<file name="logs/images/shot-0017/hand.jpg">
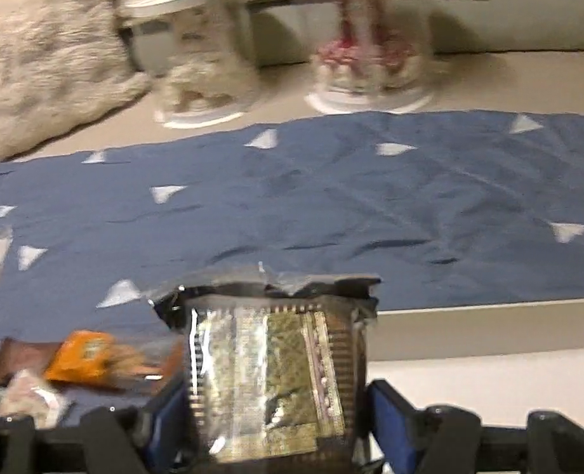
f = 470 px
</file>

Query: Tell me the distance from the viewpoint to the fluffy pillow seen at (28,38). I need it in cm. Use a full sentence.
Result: The depth of the fluffy pillow seen at (28,38) is 65.3 cm.
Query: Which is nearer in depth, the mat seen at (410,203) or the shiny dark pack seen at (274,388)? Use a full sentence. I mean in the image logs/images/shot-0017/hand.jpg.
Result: Between the mat seen at (410,203) and the shiny dark pack seen at (274,388), the one closer to the camera is the shiny dark pack.
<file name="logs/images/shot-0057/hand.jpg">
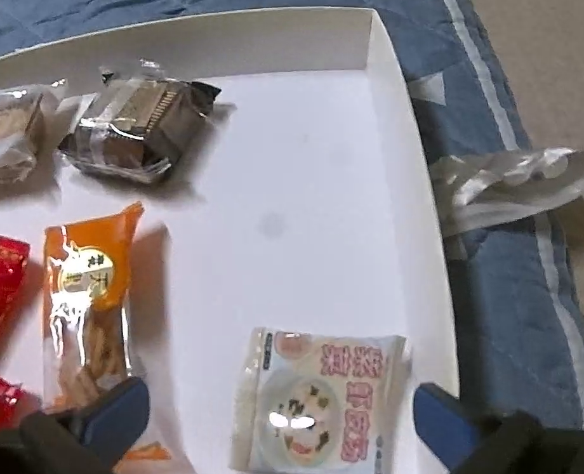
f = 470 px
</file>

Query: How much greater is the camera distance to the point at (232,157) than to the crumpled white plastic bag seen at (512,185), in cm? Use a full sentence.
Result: Relative to the crumpled white plastic bag seen at (512,185), the point at (232,157) is further back by 4.0 cm.
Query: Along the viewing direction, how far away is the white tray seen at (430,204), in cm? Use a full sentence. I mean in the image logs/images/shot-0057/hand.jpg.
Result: Along the camera's viewing axis, the white tray seen at (430,204) is 19.5 cm out.
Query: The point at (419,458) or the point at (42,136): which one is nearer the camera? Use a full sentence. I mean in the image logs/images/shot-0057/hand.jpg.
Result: Of the point at (419,458) and the point at (42,136), the one in front from the camera's view is the point at (419,458).
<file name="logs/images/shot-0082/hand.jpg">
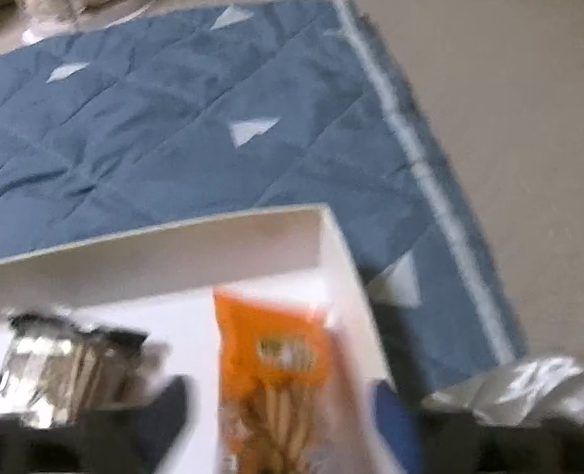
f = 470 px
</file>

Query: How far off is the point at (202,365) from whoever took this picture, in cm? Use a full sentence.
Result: The estimated depth of the point at (202,365) from the camera is 23.3 cm.
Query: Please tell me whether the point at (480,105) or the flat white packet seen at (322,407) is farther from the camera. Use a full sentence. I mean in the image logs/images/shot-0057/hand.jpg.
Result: Comparing the flat white packet seen at (322,407) and the point at (480,105), the more distant object is the point at (480,105).
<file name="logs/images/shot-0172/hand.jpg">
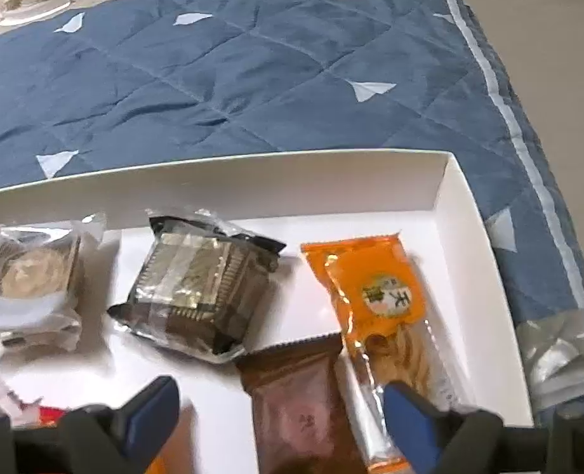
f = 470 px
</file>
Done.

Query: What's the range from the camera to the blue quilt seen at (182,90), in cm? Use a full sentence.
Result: The camera sees the blue quilt seen at (182,90) at a depth of 38.9 cm.
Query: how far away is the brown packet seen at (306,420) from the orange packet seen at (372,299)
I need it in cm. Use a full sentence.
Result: The straight-line distance between the orange packet seen at (372,299) and the brown packet seen at (306,420) is 6.8 cm.
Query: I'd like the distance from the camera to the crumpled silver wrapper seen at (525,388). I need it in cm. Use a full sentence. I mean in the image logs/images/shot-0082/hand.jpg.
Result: The camera is separated from the crumpled silver wrapper seen at (525,388) by 19.6 cm.
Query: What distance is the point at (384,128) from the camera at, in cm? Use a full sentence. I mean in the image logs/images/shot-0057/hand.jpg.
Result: Judging by eye, the point at (384,128) is 27.0 cm from the camera.
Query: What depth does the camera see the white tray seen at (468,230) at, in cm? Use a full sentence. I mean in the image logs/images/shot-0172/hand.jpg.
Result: The distance between the lens and the white tray seen at (468,230) is 24.6 cm.
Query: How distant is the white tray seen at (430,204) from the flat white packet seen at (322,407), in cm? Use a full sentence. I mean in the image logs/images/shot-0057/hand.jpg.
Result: The direct distance between the flat white packet seen at (322,407) and the white tray seen at (430,204) works out to 9.7 cm.
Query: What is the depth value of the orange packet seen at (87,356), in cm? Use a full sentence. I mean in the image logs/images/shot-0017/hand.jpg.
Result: The distance between the lens and the orange packet seen at (87,356) is 35.8 cm.
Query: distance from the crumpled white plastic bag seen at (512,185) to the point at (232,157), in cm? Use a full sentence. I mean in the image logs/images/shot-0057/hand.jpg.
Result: The actual distance between the crumpled white plastic bag seen at (512,185) and the point at (232,157) is close to 16.1 cm.
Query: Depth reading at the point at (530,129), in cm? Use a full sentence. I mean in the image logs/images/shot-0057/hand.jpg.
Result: The camera sees the point at (530,129) at a depth of 30.2 cm.
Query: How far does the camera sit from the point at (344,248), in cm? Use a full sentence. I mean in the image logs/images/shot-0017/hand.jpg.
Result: The point at (344,248) has a depth from the camera of 41.7 cm.
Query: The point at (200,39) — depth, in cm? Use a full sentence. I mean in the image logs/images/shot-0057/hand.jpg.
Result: The distance between the lens and the point at (200,39) is 29.4 cm.
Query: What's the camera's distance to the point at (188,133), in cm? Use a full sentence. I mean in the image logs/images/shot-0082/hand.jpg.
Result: Looking through the camera, the point at (188,133) is about 35.0 cm away.
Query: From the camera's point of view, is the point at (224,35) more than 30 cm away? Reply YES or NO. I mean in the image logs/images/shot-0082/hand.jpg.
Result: YES
